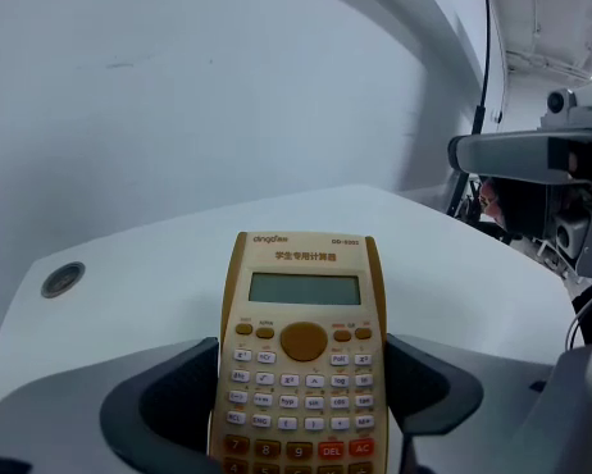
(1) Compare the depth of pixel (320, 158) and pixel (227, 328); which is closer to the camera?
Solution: pixel (227, 328)
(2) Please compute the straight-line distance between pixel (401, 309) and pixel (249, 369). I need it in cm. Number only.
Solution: 16.8
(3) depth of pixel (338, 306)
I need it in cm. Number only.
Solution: 10.0
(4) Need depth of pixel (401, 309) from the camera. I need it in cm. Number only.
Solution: 18.2
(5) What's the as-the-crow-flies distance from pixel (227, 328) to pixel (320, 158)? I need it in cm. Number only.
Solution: 59.1
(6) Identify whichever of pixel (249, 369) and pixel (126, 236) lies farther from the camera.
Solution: pixel (126, 236)
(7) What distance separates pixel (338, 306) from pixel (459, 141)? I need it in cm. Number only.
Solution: 13.0
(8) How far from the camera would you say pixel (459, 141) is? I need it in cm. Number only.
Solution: 9.5
